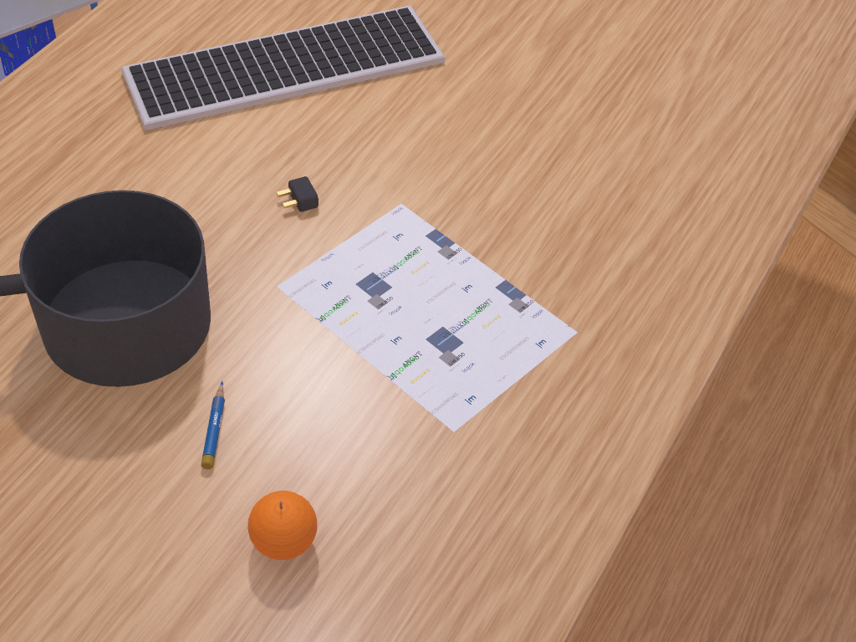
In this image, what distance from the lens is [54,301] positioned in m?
1.51

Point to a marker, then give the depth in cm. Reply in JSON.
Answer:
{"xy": [213, 429], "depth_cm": 139.3}

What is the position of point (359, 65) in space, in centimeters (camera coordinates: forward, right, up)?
(180.5, -9.7, 35.7)

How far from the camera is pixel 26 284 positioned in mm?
1383

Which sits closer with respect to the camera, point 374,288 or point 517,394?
point 517,394

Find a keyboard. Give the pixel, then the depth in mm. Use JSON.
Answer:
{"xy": [279, 66], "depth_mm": 1797}

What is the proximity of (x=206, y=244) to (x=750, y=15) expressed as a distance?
916mm

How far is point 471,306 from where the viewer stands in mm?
1541

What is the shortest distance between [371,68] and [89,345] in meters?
0.64

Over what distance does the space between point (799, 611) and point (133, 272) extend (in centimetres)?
115.9

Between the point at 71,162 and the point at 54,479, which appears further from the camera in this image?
the point at 71,162

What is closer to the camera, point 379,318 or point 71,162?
point 379,318

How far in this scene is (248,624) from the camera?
4.129 feet

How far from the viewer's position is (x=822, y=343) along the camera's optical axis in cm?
237.5

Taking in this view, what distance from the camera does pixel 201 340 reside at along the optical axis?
58.31 inches

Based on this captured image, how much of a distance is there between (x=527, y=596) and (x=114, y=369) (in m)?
0.51

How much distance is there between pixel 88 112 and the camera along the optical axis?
68.66 inches

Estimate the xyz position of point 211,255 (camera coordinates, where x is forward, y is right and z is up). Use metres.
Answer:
(1.579, -0.265, 0.080)

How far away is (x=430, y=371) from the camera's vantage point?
1473 millimetres
